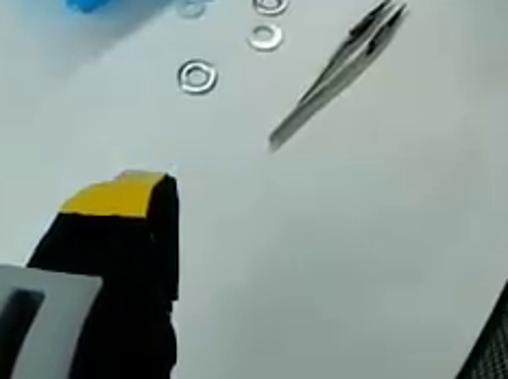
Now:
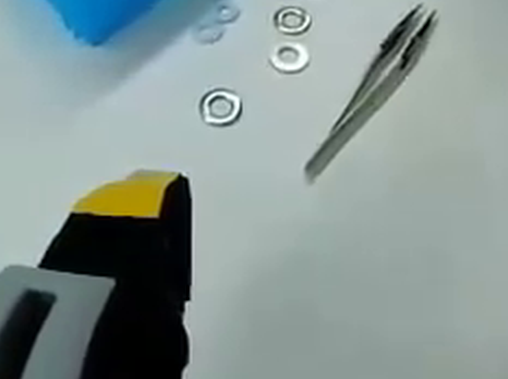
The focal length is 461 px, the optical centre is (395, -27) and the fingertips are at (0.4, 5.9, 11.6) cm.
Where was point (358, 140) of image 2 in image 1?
[322, 116]
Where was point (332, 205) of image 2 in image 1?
[293, 176]
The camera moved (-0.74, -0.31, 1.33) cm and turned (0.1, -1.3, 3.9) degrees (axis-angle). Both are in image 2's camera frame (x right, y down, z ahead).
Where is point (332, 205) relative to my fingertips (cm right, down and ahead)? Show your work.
Match in image 1: (293, 176)
Lens distortion: too large to triangulate
Depth ≈ 16.5 cm
Right of the camera ≈ -2.5 cm
Down from the camera ≈ 9.2 cm
From the fingertips = (right, down, depth) - fingertips = (-2.5, 9.2, 16.5) - (0.4, 5.9, 11.6) = (-2.9, 3.3, 4.9) cm
If I closed now, would that point be between the fingertips? no
